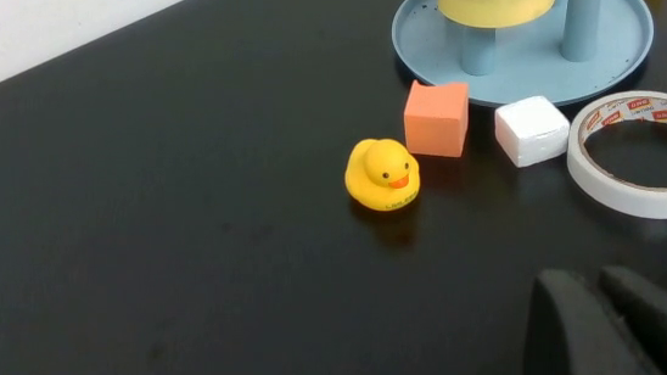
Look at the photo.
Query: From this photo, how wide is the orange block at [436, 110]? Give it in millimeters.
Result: 40 mm.
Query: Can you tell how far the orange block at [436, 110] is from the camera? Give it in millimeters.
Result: 467 mm.
